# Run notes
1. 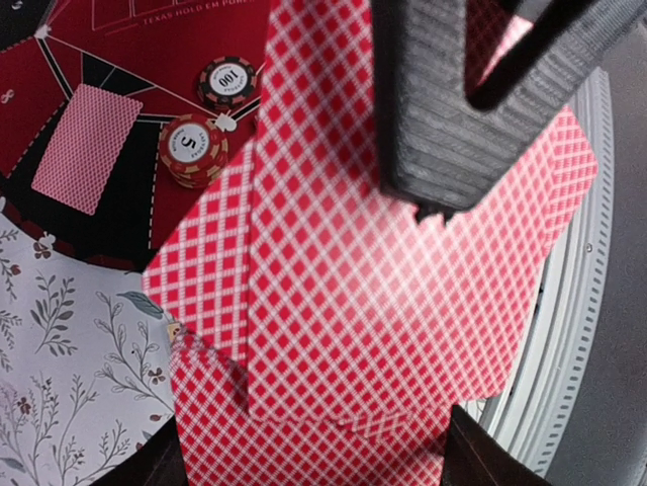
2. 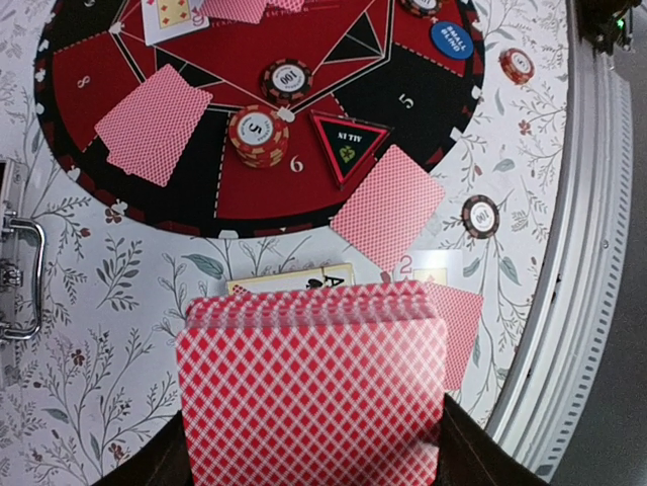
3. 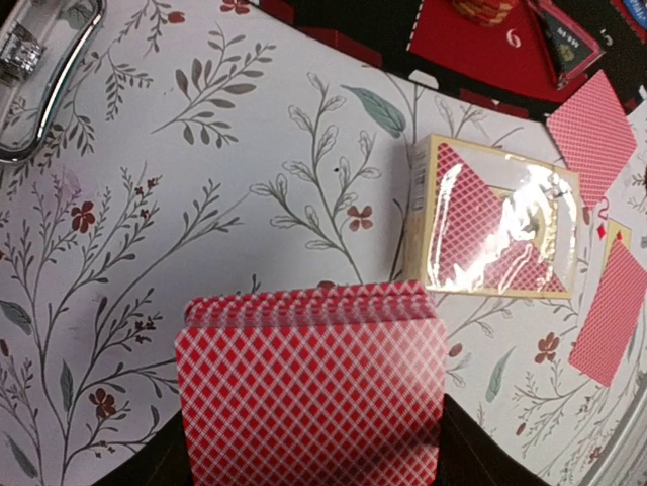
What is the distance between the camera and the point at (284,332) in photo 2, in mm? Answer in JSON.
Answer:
{"value_mm": 70}
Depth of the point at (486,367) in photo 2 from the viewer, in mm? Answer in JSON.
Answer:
{"value_mm": 275}
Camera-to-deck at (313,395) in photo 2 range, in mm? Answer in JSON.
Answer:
{"value_mm": 70}
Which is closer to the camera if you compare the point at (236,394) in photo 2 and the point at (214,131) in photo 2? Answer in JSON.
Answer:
{"value": "point at (236,394) in photo 2"}
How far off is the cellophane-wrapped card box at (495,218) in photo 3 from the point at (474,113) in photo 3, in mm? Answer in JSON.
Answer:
{"value_mm": 59}
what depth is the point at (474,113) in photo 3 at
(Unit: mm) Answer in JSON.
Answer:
{"value_mm": 156}
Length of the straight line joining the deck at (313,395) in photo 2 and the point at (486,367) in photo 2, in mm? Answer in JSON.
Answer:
{"value_mm": 270}
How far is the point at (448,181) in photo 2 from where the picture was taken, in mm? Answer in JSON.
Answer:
{"value_mm": 285}
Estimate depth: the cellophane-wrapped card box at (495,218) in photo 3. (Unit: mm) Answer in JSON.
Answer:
{"value_mm": 134}
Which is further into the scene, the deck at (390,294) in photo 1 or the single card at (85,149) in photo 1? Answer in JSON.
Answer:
{"value": "single card"}
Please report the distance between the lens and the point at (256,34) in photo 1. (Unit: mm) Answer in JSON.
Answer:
{"value_mm": 234}
